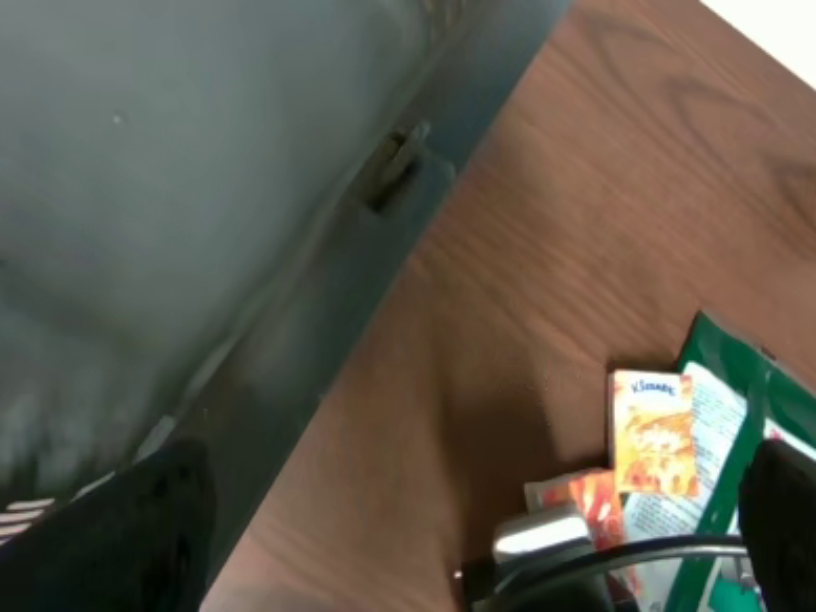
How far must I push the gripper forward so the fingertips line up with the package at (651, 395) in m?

Roughly 0.270 m ahead of the tips.

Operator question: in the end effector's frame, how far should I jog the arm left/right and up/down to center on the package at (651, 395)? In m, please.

You'd move 0.112 m to the right and 0.206 m down.

